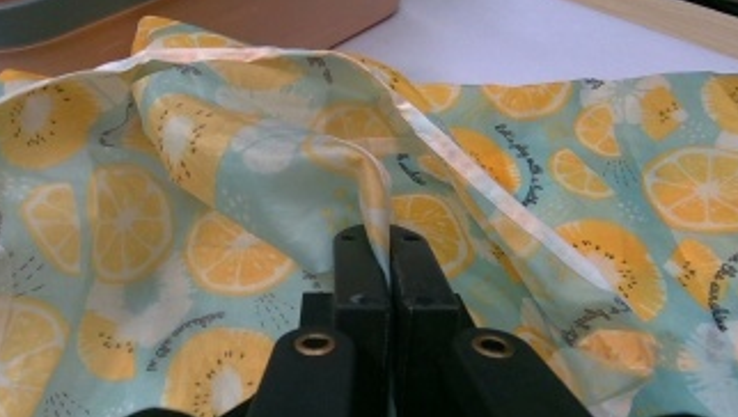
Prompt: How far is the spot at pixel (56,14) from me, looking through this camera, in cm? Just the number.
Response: 18.1

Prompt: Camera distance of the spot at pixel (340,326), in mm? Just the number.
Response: 77

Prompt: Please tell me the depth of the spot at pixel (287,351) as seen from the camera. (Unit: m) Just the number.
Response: 0.068

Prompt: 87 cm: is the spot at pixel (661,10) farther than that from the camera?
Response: no

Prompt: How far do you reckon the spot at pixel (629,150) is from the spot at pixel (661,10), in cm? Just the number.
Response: 21.9

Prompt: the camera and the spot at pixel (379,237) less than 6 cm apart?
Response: no

